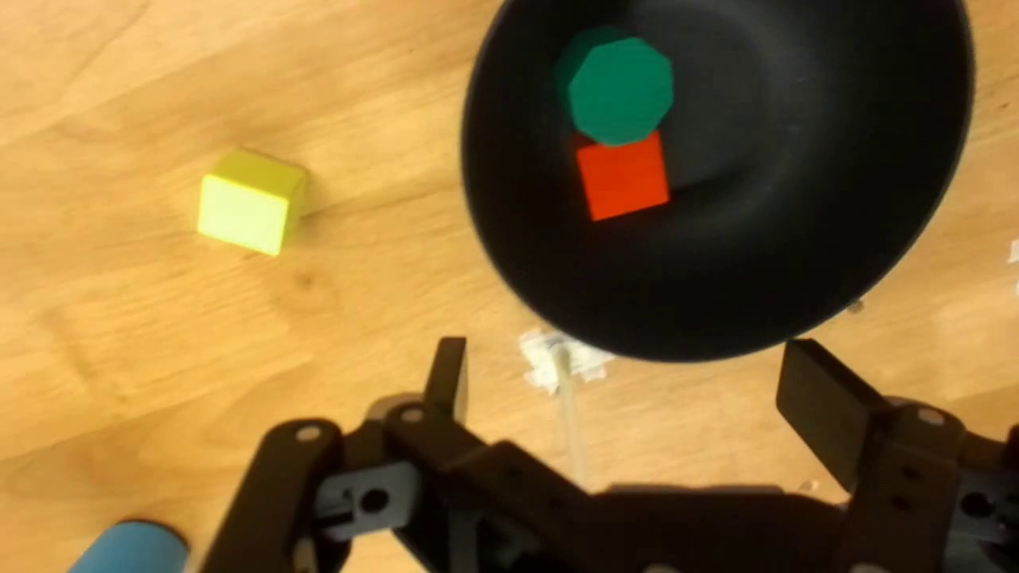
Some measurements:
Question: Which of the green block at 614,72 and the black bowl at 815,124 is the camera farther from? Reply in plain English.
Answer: The black bowl, by depth.

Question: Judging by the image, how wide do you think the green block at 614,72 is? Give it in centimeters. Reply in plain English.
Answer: About 4 cm across.

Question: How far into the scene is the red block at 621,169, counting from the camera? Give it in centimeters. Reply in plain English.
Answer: That's 24 cm.

